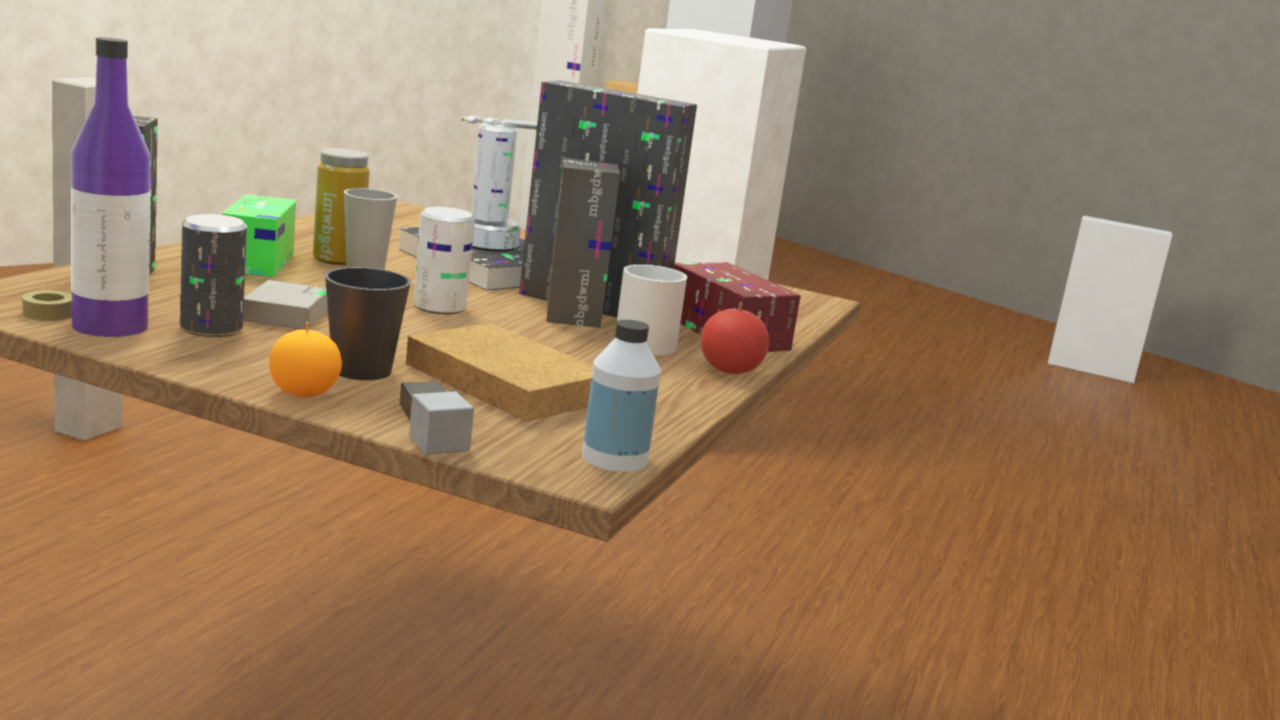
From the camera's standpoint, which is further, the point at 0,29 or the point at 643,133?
the point at 0,29

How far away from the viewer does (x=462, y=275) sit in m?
1.557

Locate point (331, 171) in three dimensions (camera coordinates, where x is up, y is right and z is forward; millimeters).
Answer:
(249, -408, 1679)

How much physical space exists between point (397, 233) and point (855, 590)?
1.060 meters

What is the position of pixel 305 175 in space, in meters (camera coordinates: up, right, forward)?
(0.604, -1.094, 4.153)

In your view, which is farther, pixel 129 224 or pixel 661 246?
pixel 661 246

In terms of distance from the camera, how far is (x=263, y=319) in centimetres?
143.4

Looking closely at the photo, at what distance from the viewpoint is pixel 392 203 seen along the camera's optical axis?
165.0 cm

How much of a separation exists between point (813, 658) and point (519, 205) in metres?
3.048

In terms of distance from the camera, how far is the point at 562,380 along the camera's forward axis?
4.207 ft

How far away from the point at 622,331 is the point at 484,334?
11.83 inches

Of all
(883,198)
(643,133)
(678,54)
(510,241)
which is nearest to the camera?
(643,133)

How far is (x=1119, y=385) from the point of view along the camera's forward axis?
390.4cm

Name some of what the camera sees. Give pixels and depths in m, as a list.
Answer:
- cube (441,422): 1.134 m
- bottle (110,207): 1.286 m

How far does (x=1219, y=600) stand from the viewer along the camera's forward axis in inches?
98.48

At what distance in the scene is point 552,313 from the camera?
1.588m

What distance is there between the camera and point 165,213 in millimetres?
3858

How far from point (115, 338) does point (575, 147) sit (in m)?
0.604
